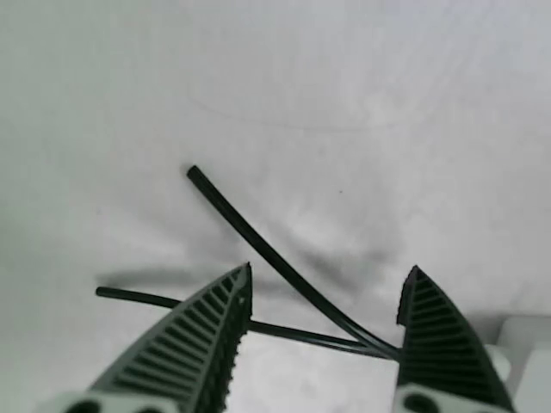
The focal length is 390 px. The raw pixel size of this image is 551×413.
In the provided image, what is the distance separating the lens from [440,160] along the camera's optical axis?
11.7 cm

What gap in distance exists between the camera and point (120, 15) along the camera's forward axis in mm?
109

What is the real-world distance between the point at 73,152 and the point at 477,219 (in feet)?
0.421

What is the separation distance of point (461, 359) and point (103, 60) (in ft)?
0.392

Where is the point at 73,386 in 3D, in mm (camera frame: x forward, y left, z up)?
(157, 78, -74)

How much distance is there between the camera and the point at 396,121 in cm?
11.4

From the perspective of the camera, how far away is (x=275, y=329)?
0.136m

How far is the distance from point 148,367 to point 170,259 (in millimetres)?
52

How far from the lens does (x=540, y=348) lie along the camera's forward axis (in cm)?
11.7

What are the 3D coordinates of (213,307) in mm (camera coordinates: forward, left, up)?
(105, 14, -29)

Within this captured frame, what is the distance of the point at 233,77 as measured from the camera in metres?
0.112

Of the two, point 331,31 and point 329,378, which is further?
point 329,378

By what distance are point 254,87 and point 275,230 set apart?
0.045 m

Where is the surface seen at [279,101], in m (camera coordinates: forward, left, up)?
(0.114, -0.003, 0.029)

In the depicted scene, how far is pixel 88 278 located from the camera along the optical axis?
138 mm

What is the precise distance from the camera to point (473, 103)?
0.111 m

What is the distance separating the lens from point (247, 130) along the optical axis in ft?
0.384

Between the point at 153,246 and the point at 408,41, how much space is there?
100mm

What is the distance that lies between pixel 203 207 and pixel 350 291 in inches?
2.27
